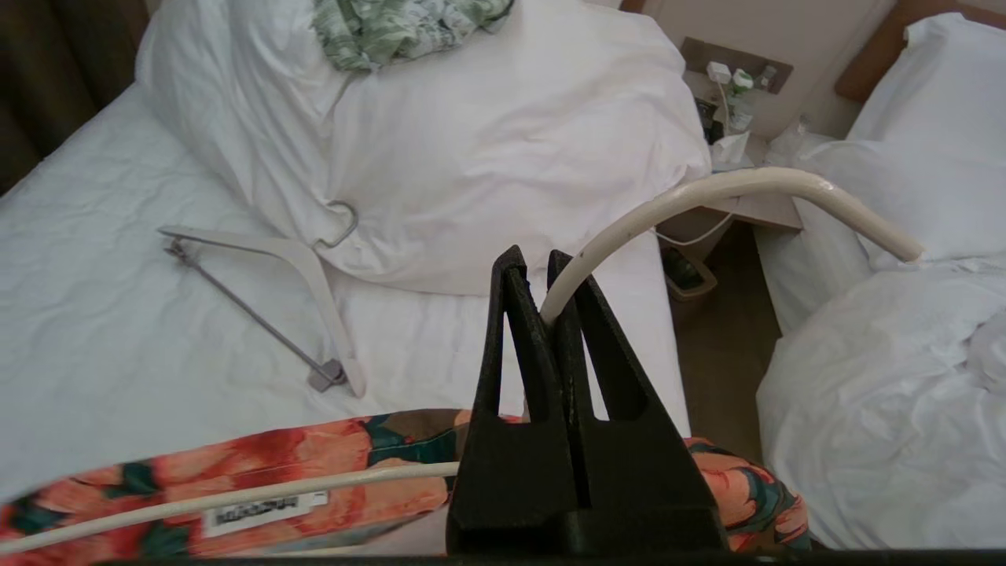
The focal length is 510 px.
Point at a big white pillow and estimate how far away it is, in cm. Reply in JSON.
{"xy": [490, 146], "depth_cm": 79.0}
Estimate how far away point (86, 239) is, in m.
0.823
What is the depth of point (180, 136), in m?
0.970
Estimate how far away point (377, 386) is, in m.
0.763
